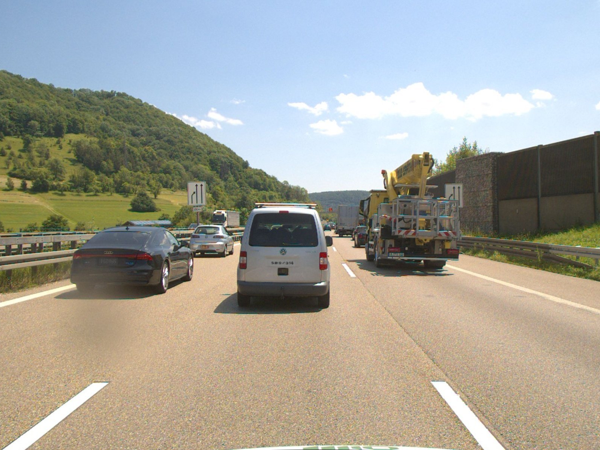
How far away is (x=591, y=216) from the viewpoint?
29902 millimetres

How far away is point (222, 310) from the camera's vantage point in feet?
35.8

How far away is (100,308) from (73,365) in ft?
15.0

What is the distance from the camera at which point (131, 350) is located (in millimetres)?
7457

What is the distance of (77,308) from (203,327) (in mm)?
3277

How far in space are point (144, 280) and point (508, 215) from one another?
100ft

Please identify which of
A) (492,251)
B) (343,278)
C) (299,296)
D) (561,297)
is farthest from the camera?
(492,251)

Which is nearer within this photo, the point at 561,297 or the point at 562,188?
the point at 561,297

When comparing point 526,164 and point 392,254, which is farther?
point 526,164

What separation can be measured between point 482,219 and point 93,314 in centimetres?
3423

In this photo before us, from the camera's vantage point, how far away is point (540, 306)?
37.5 feet

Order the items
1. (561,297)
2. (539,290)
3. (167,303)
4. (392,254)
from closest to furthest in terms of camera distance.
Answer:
1. (167,303)
2. (561,297)
3. (539,290)
4. (392,254)

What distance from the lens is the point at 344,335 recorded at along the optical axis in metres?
8.41

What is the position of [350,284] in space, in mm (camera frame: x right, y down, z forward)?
(1278, 1459, 15442)

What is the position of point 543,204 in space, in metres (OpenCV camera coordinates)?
(13.85, -1.12, 33.94)

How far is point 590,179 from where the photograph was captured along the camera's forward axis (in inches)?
1177

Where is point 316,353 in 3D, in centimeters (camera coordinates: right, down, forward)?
(20, 147, 732)

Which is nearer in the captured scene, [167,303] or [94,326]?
[94,326]

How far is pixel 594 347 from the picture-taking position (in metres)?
7.66

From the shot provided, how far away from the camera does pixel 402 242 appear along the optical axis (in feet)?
68.9

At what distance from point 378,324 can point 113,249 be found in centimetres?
583

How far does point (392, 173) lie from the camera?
2536cm

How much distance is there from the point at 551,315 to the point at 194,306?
6.41 metres
